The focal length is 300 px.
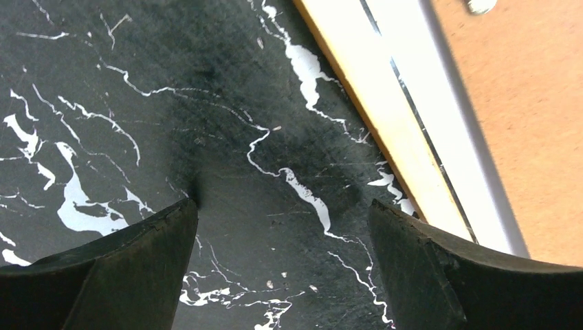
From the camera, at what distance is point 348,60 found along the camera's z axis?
0.116 metres

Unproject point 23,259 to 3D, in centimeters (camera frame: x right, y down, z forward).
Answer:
(-13.9, 4.8, 15.5)

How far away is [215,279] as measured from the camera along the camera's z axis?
0.177 meters

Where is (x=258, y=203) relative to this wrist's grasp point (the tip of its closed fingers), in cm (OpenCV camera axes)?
(-1.2, 0.1, 0.5)

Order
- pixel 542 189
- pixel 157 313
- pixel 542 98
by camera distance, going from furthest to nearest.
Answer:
pixel 542 189, pixel 542 98, pixel 157 313

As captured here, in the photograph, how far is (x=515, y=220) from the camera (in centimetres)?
16.1

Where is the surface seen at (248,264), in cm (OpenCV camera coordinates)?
(-2.2, 5.6, 17.4)

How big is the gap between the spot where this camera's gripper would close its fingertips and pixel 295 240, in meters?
0.031

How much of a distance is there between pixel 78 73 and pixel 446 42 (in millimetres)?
145

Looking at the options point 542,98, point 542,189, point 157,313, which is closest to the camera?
point 157,313

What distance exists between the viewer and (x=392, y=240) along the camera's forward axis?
0.374ft

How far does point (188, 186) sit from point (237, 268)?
6.1 cm

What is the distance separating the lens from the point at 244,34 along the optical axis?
0.115m

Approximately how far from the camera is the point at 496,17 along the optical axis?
0.368 feet

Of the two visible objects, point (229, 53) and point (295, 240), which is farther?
point (295, 240)

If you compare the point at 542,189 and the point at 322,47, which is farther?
the point at 542,189

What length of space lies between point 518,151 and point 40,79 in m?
0.211

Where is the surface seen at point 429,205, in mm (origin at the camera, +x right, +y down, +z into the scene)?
(73, 19, 151)

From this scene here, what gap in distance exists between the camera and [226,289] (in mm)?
181

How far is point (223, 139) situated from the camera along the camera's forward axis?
0.135 meters

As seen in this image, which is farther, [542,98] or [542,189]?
[542,189]

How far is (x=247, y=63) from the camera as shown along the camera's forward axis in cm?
12.1

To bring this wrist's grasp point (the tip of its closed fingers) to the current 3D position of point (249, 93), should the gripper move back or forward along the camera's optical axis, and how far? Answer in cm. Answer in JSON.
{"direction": "back", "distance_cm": 2.3}

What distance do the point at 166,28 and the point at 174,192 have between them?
0.241 feet

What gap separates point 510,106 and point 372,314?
15.8 cm

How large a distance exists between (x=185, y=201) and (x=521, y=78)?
0.510ft

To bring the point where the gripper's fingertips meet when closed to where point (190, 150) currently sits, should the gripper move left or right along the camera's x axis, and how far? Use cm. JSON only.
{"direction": "left", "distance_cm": 4.2}
